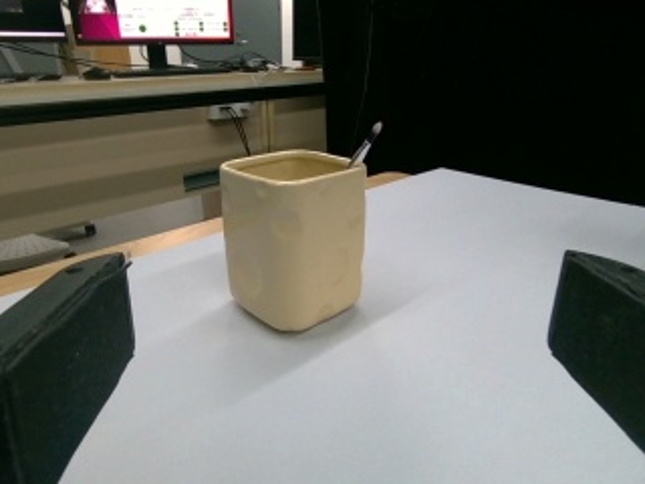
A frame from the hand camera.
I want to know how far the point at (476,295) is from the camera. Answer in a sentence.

Measured from the camera, the point at (476,295) is 35.7 cm away.

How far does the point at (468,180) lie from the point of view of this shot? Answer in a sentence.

The camera sees the point at (468,180) at a depth of 67.7 cm.

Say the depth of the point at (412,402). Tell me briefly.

The depth of the point at (412,402) is 24.5 cm.

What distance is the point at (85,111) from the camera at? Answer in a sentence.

The camera is separated from the point at (85,111) by 97.7 cm.

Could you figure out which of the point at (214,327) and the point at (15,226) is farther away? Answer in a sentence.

Comparing the point at (214,327) with the point at (15,226), the object at greater depth is the point at (15,226).

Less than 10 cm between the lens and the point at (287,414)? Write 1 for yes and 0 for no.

0

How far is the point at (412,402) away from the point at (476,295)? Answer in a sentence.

The point at (412,402) and the point at (476,295) are 14.1 cm apart.

